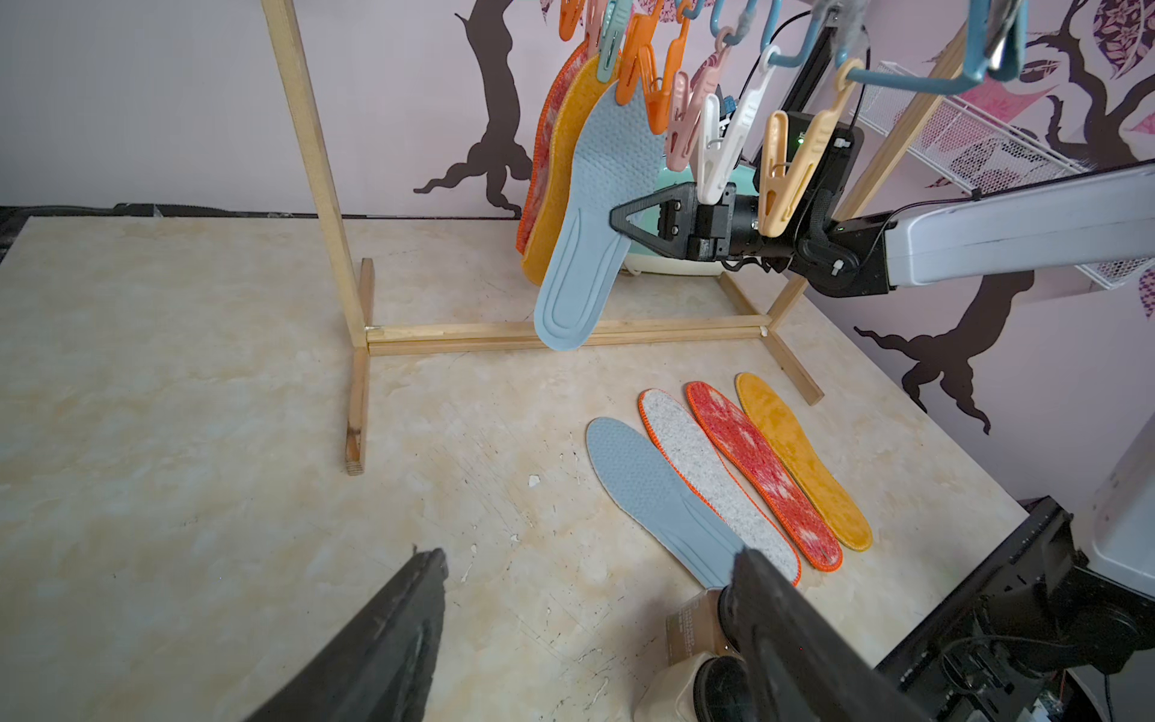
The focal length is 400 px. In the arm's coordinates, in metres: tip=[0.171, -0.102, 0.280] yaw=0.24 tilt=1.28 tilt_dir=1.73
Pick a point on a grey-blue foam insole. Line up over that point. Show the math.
Grey-blue foam insole: pixel (643, 485)
Going straight down, the gripper lands at: (488, 718)
Offset right in the image ≈ 0.136 m
Offset up in the image ≈ 0.180 m
Image right, in the arm's axes = (cos(yaw), sin(yaw)) = (cos(0.24), sin(0.24)) = (0.971, 0.238)
Image up, in the arm's axes = (-sin(yaw), cos(yaw)) = (-0.238, 0.971)
Move = offset right × image right + offset up × image up = 0.136 × (0.971, 0.238) + 0.180 × (-0.238, 0.971) = (0.089, 0.207) m
New position = tip + move = (0.171, -0.102) + (0.089, 0.207) = (0.260, 0.105) m
Distance to move = √(0.089² + 0.207²) = 0.225 m
Already lined up (within 0.02 m)? 0.225 ≥ 0.02, so no
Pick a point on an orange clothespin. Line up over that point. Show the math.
Orange clothespin: pixel (779, 186)
Going straight down, the gripper lands at: (488, 718)
Offset right in the image ≈ 0.171 m
Offset up in the image ≈ 0.294 m
Image right, in the arm's axes = (cos(yaw), sin(yaw)) = (cos(0.24), sin(0.24)) = (0.971, 0.238)
Image up, in the arm's axes = (-sin(yaw), cos(yaw)) = (-0.238, 0.971)
Move = offset right × image right + offset up × image up = 0.171 × (0.971, 0.238) + 0.294 × (-0.238, 0.971) = (0.096, 0.326) m
New position = tip + move = (0.171, -0.102) + (0.096, 0.326) = (0.267, 0.224) m
Distance to move = √(0.096² + 0.326²) = 0.340 m
Already lined up (within 0.02 m)? 0.340 ≥ 0.02, so no
